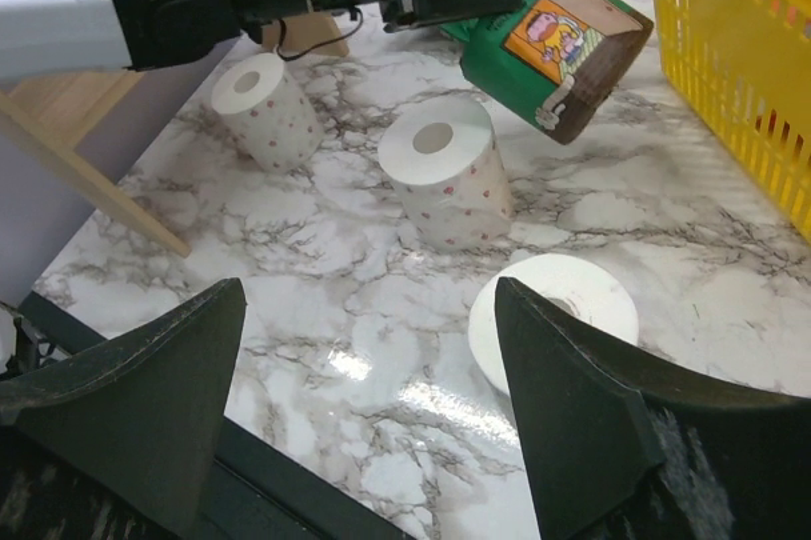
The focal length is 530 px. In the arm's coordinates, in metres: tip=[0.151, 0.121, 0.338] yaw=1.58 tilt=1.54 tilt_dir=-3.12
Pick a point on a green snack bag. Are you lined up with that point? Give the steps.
Green snack bag: at (551, 59)
Going straight down, the gripper lands at: (531, 501)
Gap right in the image ≈ 0.084 m
Gap up in the image ≈ 0.248 m
Image right, in the arm's axes = (cos(yaw), sin(yaw)) = (cos(1.58), sin(1.58)) = (-0.009, 1.000)
Image up, in the arm's axes = (-sin(yaw), cos(yaw)) = (-1.000, -0.009)
Move = gap right × image right + gap up × image up = 0.084 × (-0.009, 1.000) + 0.248 × (-1.000, -0.009) = (-0.249, 0.082) m
Goal = tip + move = (0.151, 0.121) + (-0.249, 0.082) = (-0.098, 0.203) m
Length of the move = √((-0.249)² + 0.082²) = 0.262 m
Lined up (within 0.02 m)? 0.262 ≥ 0.02, so no
